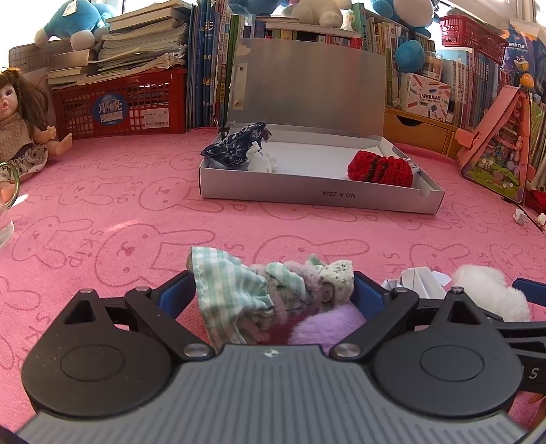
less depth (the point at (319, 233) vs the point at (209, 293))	The point at (209, 293)
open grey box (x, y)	(317, 196)
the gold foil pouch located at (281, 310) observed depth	Can't see any gold foil pouch
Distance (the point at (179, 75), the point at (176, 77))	6 millimeters
